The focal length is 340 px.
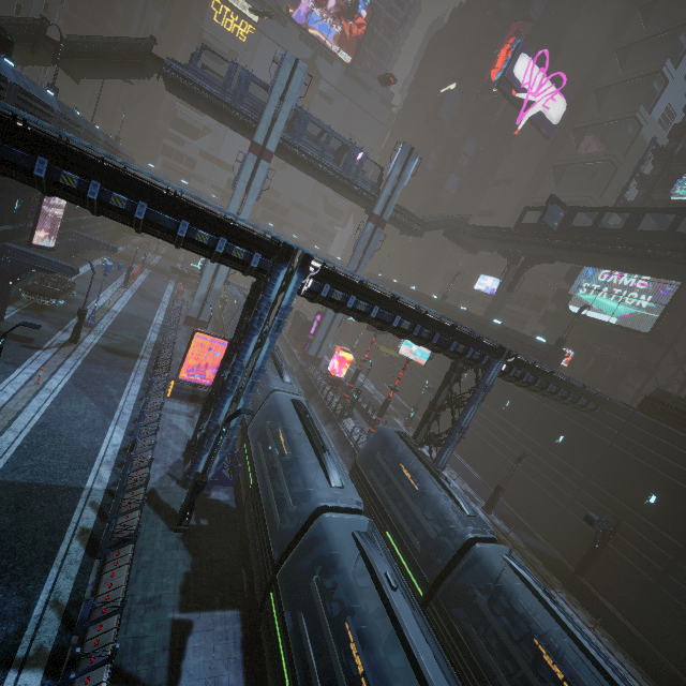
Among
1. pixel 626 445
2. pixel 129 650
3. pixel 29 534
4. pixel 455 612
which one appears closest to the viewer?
pixel 129 650

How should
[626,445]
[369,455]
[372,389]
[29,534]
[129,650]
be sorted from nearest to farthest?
[129,650]
[29,534]
[369,455]
[626,445]
[372,389]

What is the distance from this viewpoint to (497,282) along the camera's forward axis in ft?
188

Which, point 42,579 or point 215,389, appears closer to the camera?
point 42,579

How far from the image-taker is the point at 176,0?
7431 cm

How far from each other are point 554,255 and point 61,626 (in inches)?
1772

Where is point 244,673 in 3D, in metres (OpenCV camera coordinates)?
(-2.95, 9.93, 10.30)

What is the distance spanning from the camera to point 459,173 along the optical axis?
73750mm

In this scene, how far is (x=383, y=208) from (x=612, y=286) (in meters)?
26.9

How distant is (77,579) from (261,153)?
109ft

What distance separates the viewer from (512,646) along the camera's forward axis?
11.1 meters

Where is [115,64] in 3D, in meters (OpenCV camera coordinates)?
(-19.08, -23.30, 28.73)

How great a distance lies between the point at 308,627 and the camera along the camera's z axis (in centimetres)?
1052

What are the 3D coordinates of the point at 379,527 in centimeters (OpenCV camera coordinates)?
(188, 939, 1742)

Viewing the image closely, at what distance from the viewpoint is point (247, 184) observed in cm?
3359

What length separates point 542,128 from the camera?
183 ft

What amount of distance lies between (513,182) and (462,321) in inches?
1431

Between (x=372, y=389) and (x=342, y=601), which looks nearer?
(x=342, y=601)

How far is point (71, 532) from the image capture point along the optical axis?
38.9 feet

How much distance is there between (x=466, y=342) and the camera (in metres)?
18.8

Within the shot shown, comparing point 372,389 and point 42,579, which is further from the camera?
point 372,389

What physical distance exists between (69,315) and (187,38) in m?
88.6

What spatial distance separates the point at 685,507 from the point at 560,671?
18.6 m
